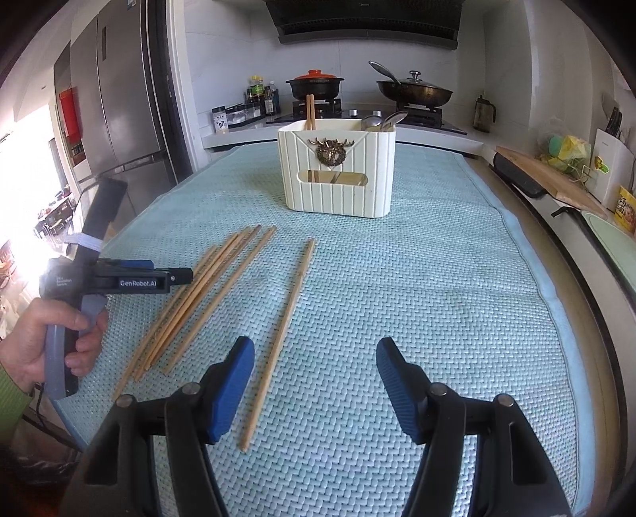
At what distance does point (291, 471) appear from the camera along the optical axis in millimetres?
123

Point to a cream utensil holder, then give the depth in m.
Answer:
(338, 186), 0.318 m

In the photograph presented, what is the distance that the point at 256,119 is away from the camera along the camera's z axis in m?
0.96

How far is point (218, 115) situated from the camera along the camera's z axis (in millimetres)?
775

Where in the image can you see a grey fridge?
(119, 111)

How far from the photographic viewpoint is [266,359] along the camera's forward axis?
0.19 m

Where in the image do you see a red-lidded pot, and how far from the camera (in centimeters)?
(313, 81), 75.6 centimeters

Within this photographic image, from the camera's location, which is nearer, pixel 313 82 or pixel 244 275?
pixel 244 275

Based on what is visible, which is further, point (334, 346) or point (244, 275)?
point (244, 275)

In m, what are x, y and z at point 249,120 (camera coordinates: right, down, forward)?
(-0.292, -0.704, 0.920)

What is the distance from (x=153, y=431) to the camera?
0.190ft

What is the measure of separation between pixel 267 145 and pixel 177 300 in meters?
0.68

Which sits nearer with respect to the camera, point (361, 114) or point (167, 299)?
point (167, 299)

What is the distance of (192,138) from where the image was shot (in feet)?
2.47

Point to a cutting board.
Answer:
(548, 179)

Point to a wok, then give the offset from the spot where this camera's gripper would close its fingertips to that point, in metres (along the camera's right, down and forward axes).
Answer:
(413, 90), offset (0.363, -0.715, 0.519)

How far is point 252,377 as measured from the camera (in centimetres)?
17.9

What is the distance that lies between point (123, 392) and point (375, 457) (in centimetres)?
22.4

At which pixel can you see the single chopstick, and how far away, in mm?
(289, 310), 222 mm

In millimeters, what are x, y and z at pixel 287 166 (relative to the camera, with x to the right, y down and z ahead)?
(-38, -154, 318)

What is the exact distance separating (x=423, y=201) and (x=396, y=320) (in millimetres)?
249

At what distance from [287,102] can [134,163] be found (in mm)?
882

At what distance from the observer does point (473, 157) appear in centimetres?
60.8
